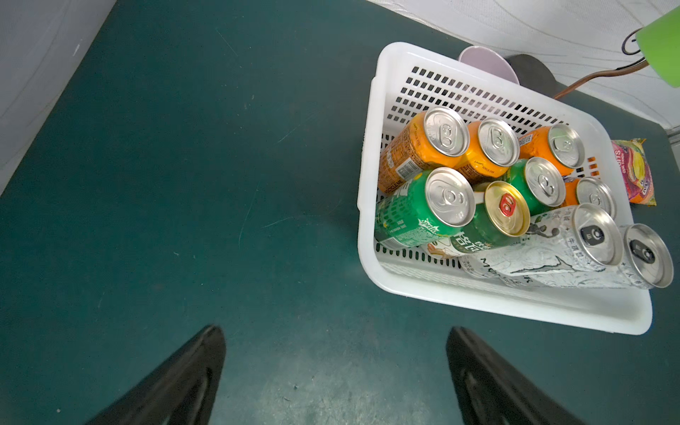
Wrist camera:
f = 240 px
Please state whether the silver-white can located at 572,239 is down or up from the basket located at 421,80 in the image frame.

Down.

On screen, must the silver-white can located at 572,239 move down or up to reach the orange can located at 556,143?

Up.

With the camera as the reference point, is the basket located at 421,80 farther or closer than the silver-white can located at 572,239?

Farther.

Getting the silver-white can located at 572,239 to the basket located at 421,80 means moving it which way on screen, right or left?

Left.

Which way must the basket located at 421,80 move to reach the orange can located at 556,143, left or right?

Right.

